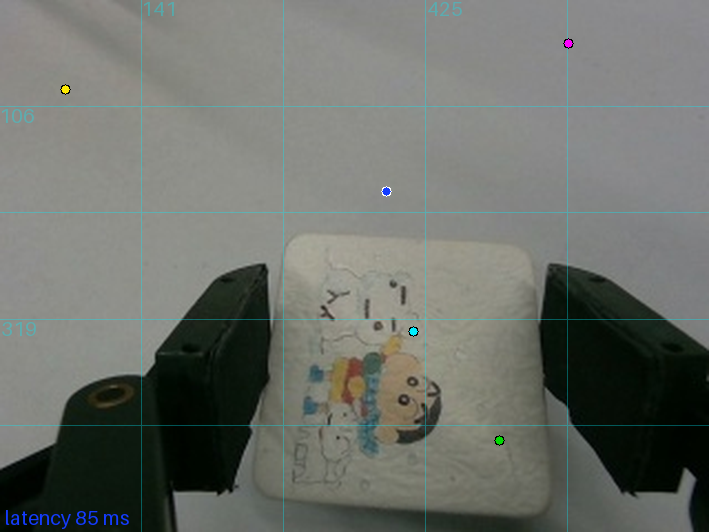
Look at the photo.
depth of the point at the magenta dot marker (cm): 19
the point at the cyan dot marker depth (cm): 9
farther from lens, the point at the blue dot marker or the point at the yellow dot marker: point at the yellow dot marker
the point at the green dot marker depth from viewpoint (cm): 8
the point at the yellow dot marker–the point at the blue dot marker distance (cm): 14
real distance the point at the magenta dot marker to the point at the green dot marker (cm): 17
